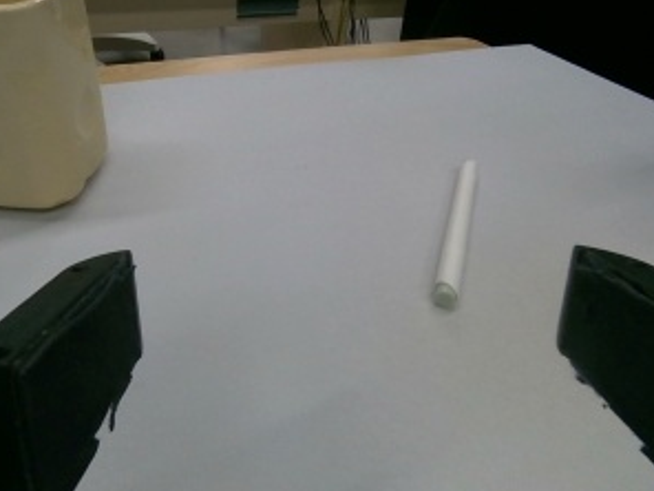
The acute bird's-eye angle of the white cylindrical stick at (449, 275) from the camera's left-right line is 72°.
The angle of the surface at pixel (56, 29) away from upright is 0°.
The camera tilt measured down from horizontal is 40°.
